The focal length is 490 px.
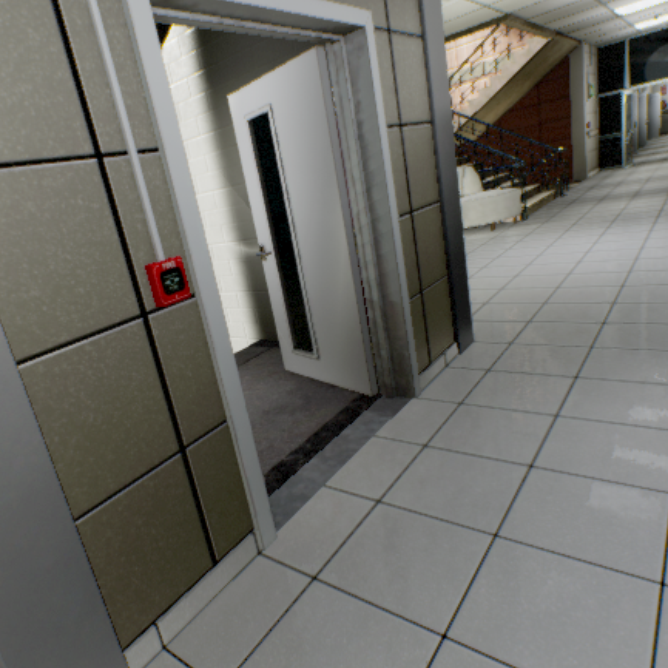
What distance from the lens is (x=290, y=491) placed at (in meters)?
2.41

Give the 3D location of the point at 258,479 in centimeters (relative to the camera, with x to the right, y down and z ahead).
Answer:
(-32, 59, 200)

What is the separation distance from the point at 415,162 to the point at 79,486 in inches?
103

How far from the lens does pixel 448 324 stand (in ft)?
11.9

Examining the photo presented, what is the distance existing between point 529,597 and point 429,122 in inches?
107

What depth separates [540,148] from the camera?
46.5 ft

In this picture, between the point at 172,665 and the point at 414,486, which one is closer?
the point at 172,665

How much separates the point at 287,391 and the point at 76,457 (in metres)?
2.26

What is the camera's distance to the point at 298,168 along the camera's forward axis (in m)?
3.07

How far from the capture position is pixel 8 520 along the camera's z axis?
119 centimetres

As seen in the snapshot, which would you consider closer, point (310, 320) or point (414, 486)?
point (414, 486)

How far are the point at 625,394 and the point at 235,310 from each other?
3.39 m

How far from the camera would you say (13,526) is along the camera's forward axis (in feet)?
3.95

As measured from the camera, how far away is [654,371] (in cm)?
307

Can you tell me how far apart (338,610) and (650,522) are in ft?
3.86

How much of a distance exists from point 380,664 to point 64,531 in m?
1.02

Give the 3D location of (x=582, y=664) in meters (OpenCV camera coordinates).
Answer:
(0.67, 0.92, 1.47)

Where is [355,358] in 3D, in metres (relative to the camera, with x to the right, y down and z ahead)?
(0.12, 0.16, 3.27)

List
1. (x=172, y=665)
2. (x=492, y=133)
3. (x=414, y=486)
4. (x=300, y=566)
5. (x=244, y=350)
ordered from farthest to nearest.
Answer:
(x=492, y=133)
(x=244, y=350)
(x=414, y=486)
(x=300, y=566)
(x=172, y=665)

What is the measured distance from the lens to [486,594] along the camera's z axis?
1.72 meters

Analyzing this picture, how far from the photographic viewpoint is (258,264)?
4.60 metres

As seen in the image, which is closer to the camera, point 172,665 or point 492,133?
point 172,665

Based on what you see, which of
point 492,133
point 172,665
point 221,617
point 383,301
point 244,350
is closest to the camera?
point 172,665
